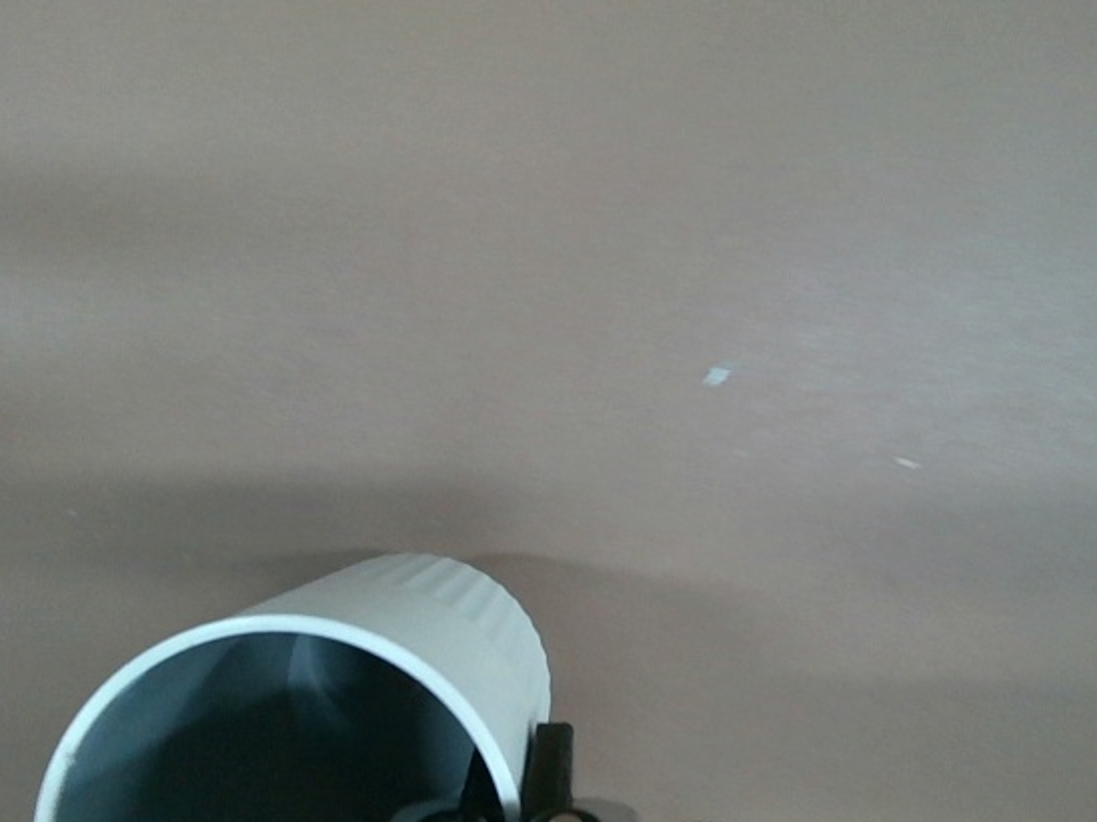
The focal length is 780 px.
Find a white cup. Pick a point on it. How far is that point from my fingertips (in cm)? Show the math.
Where the fingertips would meet: pixel (526, 764), depth ~ 16.4 cm
White cup: pixel (335, 709), depth ~ 22.2 cm
Ahead = object depth - fingertip depth = 22.2 - 16.4 = 5.8 cm
Right of the fingertips ~ -5.9 cm
Down from the fingertips ~ 0.5 cm
Distance = sqrt(ahead**2 + right**2 + down**2) = sqrt(5.8**2 + (-5.9)**2 + 0.5**2) = 8.3 cm
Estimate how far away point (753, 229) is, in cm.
23.8
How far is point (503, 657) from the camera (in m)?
0.177
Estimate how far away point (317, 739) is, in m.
0.213
